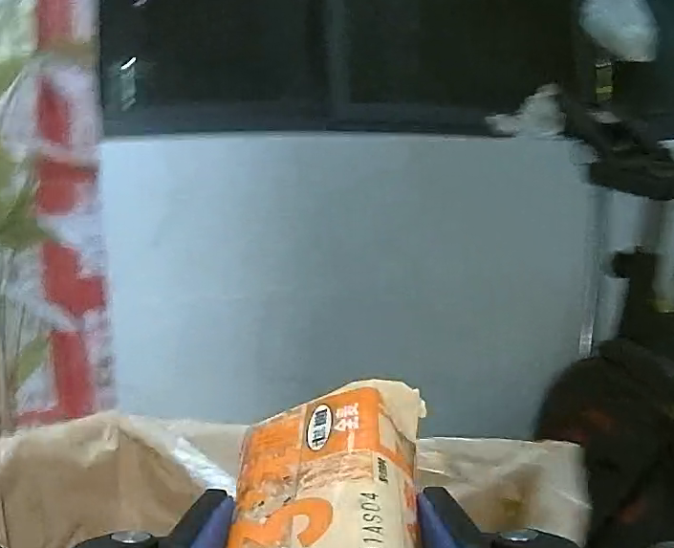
The distance from the camera to pixel <321, 361> comes out to 1.40 m.
Measured from the camera, pixel <261, 512> is 0.12 m away.
Of pixel <282, 517> and pixel <570, 247>, the more remote from the camera is pixel <570, 247>.
